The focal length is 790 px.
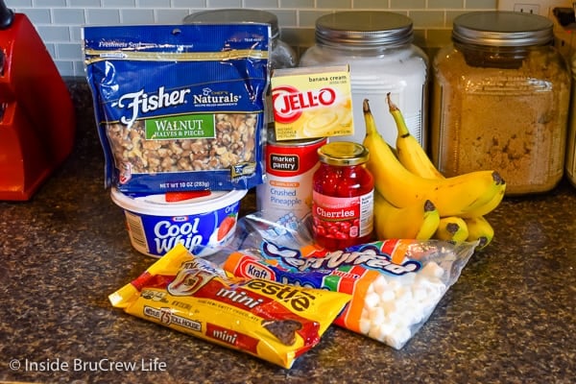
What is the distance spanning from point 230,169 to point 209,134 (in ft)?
0.18

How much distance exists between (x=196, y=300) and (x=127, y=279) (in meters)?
0.16

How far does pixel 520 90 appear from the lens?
45.1 inches

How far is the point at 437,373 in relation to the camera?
84cm

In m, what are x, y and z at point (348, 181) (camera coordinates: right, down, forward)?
(0.08, -0.01, 1.05)

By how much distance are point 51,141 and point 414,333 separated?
738mm

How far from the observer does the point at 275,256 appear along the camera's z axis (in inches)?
41.8

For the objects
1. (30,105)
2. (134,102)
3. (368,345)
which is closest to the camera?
(368,345)

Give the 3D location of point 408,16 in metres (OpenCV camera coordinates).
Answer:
(0.20, -0.29, 1.30)

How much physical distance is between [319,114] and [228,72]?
0.14 meters

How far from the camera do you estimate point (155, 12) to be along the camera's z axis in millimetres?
1372

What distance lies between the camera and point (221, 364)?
34.1 inches

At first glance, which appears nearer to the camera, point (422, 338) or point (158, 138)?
point (422, 338)

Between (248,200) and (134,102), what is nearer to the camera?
(134,102)

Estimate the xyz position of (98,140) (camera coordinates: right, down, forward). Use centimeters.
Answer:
(-34, -9, 142)

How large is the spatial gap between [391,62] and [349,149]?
19 centimetres

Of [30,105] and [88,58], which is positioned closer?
[88,58]

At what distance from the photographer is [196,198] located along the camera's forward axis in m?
1.08

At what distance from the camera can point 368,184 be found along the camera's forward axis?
3.48 feet

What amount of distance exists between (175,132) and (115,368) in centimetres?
34

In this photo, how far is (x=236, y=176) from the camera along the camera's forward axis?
1.09 m

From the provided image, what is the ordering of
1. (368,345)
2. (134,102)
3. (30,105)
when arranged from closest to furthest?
1. (368,345)
2. (134,102)
3. (30,105)

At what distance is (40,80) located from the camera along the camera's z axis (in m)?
1.29
